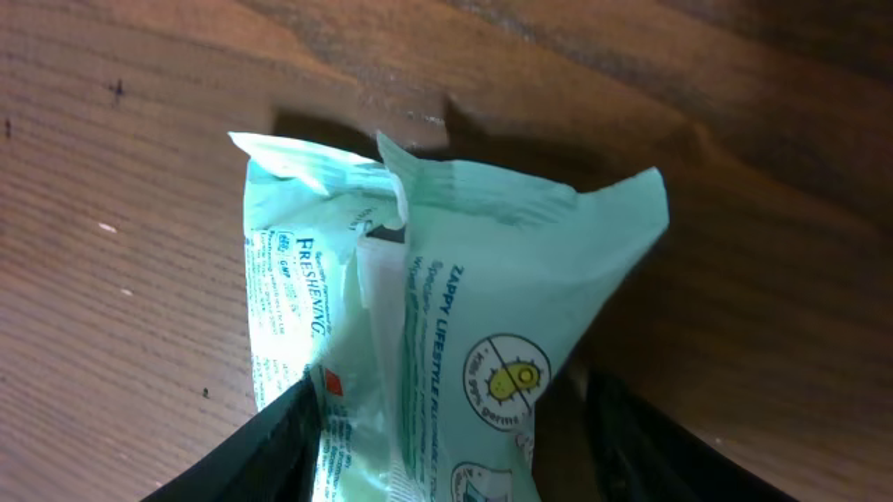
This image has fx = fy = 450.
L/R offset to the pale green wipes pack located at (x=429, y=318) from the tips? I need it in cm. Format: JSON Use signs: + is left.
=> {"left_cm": 0.2}
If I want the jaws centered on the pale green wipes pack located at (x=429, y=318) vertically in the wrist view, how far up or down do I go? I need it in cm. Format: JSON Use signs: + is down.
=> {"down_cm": -2.9}
